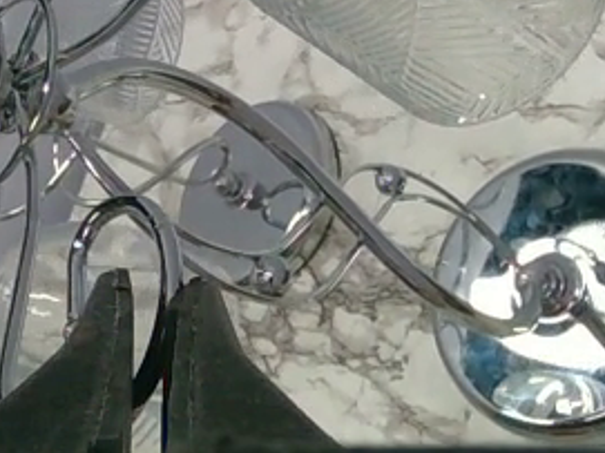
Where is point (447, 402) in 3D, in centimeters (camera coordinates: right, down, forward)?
(7.7, 9.5, 49.2)

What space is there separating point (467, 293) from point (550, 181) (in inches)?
2.84

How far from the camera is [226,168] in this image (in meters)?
0.628

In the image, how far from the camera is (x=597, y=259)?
44.0cm

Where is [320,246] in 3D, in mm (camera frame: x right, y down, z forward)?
(11, 13, 592)

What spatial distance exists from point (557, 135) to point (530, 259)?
0.078m

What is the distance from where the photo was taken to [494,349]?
0.465 metres

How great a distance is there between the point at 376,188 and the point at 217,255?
5.39 inches

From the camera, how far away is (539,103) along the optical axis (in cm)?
51.0

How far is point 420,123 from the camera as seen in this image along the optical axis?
56.6 centimetres

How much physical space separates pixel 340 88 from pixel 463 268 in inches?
7.43

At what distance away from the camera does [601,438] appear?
424mm

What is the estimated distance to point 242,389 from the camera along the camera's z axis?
0.094m

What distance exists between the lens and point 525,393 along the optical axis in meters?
0.446

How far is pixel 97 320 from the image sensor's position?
0.392 ft

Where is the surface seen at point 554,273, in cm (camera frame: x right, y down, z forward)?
(12.4, 2.3, 45.2)

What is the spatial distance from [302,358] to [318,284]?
48 millimetres
